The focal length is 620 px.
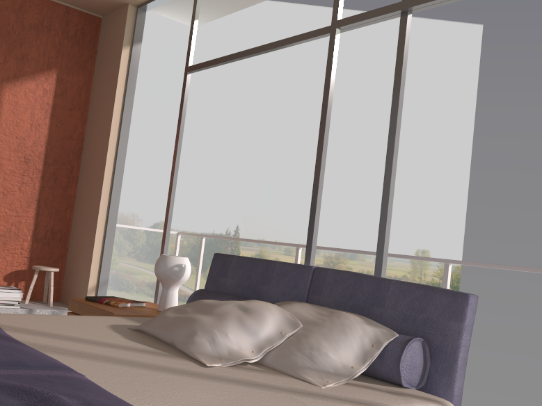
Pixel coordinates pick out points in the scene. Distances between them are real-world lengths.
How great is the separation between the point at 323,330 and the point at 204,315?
20.1 inches

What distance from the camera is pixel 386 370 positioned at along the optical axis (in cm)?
229

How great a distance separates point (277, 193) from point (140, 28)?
55.6ft

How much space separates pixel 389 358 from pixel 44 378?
4.01 ft

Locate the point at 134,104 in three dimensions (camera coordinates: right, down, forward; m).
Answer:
(-5.08, -3.67, 22.83)

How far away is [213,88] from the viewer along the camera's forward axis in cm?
2291

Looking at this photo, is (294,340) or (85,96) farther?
(85,96)

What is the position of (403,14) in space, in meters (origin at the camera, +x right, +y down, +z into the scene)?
(0.72, -1.03, 3.36)

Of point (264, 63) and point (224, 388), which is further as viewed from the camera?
point (264, 63)

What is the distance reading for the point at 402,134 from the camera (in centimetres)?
2290

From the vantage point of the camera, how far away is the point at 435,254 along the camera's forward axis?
22583 mm

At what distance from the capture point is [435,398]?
7.11 ft

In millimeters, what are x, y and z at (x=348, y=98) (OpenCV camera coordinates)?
(2871, -3896, 22965)

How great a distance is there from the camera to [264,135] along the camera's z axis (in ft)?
74.8

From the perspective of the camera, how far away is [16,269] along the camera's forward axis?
5703 mm

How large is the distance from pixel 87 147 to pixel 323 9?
742 inches

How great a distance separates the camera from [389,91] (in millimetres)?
23014

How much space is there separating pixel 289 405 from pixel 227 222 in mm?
20809

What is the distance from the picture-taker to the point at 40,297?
19.2 feet

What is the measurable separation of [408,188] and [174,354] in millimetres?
21113

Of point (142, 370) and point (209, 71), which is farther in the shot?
point (209, 71)

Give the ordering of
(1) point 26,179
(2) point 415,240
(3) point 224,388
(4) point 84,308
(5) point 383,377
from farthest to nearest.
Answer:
(2) point 415,240 > (1) point 26,179 > (4) point 84,308 > (5) point 383,377 > (3) point 224,388

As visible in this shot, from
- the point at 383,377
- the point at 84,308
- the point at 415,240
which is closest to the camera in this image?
the point at 383,377
